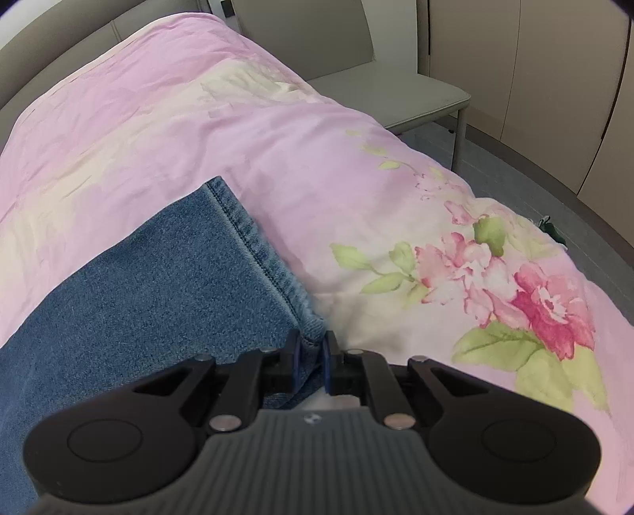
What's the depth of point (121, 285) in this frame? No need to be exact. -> 186 mm.
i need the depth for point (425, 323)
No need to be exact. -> 158 mm.
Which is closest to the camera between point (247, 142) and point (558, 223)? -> Point (247, 142).
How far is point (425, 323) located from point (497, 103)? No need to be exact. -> 1254 mm.
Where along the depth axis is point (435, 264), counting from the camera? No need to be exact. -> 179 mm.
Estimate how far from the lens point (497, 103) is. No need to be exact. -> 931 mm.
